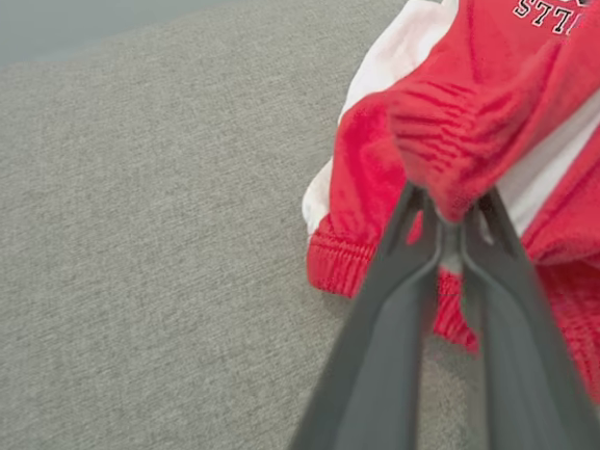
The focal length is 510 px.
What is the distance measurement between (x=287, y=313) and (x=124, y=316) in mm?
64

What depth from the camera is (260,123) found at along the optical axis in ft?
0.895

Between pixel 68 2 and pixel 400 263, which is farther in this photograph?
pixel 68 2

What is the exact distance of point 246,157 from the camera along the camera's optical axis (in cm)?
26.0

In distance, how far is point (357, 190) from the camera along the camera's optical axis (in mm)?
192

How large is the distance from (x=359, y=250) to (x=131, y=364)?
0.094m

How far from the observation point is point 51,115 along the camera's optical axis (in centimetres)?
32.2

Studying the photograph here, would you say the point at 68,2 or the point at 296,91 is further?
the point at 68,2

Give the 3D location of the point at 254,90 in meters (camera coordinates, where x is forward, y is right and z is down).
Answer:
(0.291, -0.025, -0.075)

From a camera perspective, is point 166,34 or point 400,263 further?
point 166,34

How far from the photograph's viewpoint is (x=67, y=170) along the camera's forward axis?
0.286 m

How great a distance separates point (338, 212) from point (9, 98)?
257 mm

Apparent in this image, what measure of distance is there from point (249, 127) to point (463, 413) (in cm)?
17.3

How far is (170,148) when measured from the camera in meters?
0.278

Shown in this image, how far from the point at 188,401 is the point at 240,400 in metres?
0.018

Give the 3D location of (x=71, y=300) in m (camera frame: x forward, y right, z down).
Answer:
(0.236, -0.089, 0.029)

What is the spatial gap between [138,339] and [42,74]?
230mm

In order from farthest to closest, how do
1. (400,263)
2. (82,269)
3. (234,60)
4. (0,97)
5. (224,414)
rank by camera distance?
1. (0,97)
2. (234,60)
3. (82,269)
4. (224,414)
5. (400,263)

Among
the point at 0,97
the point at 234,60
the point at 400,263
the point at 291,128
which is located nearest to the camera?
the point at 400,263

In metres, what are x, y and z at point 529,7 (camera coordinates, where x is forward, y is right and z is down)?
(0.268, 0.134, -0.129)

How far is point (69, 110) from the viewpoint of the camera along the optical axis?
32.0 cm

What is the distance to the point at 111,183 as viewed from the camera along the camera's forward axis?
27.2 centimetres

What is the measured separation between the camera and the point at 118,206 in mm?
261
